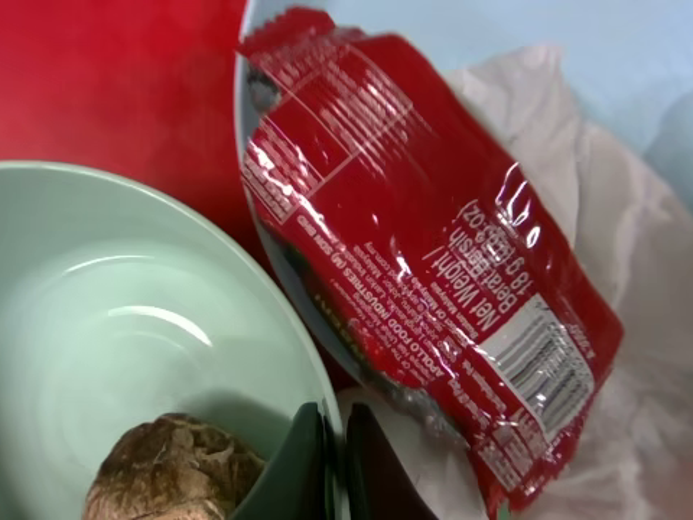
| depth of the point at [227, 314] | 114 millimeters. |
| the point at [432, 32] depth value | 136 millimeters. |
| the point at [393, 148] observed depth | 91 millimeters. |
